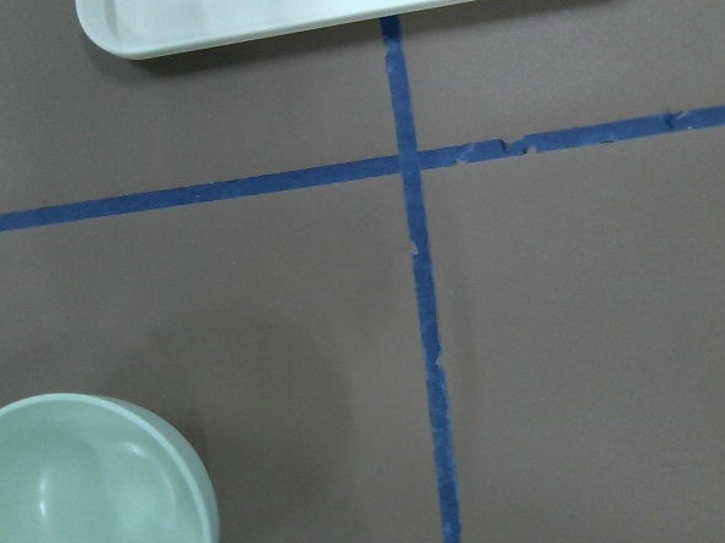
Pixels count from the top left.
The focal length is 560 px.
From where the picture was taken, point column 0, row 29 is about 31.6 centimeters away.
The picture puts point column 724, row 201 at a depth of 27.9 centimeters.
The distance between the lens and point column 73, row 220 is 30.9 centimeters.
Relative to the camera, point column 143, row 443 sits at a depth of 28.9 centimeters.
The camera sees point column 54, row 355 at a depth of 30.7 centimeters.
